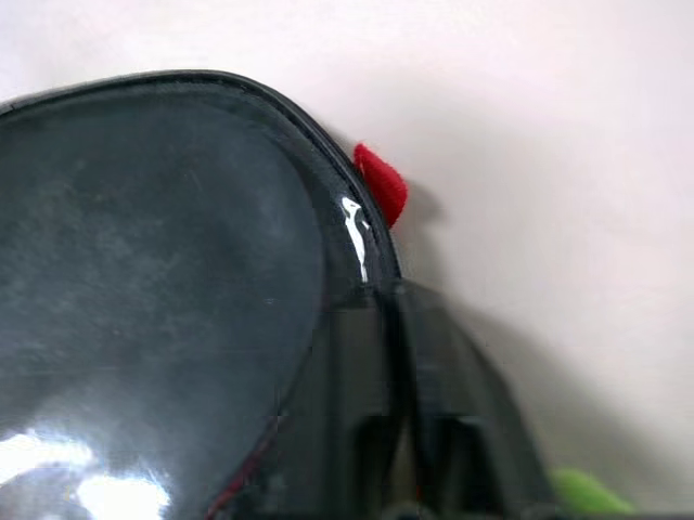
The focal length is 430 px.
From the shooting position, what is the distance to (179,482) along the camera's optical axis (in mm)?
94

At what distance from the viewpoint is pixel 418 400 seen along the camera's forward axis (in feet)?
0.21

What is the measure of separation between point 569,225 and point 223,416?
10.5 centimetres

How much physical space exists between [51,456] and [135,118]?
0.339ft

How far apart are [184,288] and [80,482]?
0.05 meters

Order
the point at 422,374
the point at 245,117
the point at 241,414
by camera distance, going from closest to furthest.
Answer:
1. the point at 422,374
2. the point at 241,414
3. the point at 245,117

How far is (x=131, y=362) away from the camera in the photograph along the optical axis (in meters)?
0.11

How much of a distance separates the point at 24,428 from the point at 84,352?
0.02 meters

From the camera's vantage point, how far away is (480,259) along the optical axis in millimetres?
119

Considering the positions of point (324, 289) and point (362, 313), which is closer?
point (362, 313)

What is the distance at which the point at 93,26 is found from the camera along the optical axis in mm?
201

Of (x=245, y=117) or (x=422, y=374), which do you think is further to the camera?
(x=245, y=117)

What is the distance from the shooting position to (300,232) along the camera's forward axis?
11.1 centimetres

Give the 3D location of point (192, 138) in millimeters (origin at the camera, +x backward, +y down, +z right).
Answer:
(-132, -38, -46)

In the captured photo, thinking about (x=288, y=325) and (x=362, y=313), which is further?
(x=288, y=325)

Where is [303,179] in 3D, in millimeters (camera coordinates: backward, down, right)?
(-115, -22, -10)

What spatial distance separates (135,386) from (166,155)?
7.0 cm

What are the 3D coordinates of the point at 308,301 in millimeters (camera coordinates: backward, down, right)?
(-104, 10, -8)

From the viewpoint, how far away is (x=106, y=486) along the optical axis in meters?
0.10

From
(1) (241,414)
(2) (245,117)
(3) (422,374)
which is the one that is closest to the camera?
(3) (422,374)

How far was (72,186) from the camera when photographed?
0.14 meters

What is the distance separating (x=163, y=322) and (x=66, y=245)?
4.6 cm

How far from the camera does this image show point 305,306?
0.10 meters
